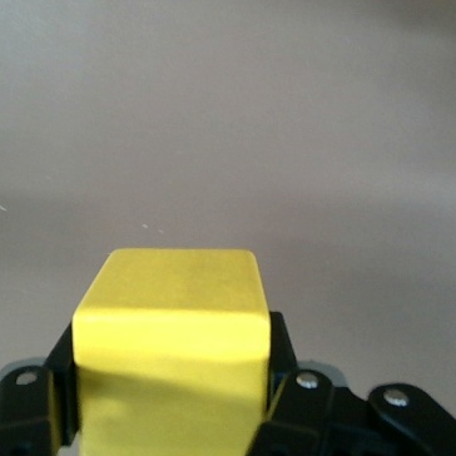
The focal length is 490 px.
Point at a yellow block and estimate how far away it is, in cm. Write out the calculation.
Position in the image: (171, 322)
Edge pixels: (75, 354), (268, 354)
Size in pixels = 268 - 75 = 193 px
Real size ≈ 4.8 cm
Distance from the camera = focal length × real size / size in pixels = 490 × 4.8 / 193 = 12.2 cm
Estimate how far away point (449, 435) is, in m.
0.095
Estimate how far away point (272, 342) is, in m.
0.134
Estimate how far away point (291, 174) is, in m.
0.355
